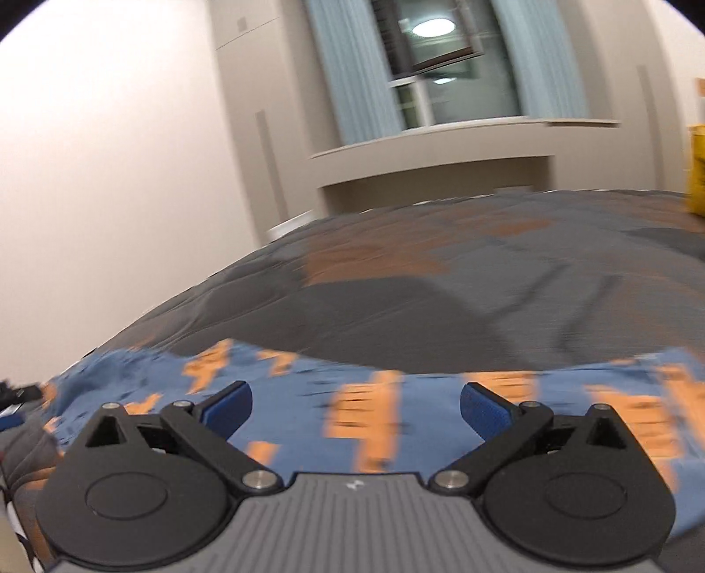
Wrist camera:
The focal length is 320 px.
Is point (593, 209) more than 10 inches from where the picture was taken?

yes

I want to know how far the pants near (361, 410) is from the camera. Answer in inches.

The depth is 8.1 inches.

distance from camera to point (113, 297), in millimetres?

Somewhere near 1140 millimetres.

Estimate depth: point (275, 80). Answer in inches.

Somewhere near 61.3 inches.

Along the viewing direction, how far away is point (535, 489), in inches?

Depth: 1.9 inches.

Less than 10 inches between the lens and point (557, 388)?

yes

